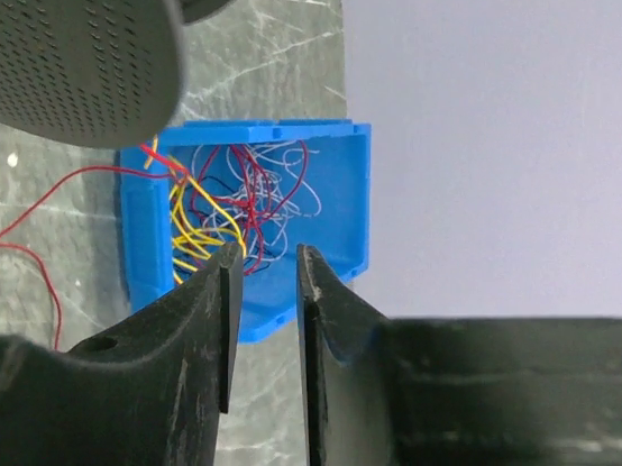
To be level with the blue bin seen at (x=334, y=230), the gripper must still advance 220 millimeters.
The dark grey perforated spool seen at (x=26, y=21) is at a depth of 116 millimeters.
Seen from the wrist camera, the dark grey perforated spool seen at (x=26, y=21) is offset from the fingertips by 58 millimeters left.
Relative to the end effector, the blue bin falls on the right.
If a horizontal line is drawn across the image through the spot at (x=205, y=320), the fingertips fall above it.
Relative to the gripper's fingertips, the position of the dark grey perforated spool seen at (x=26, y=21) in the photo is higher.
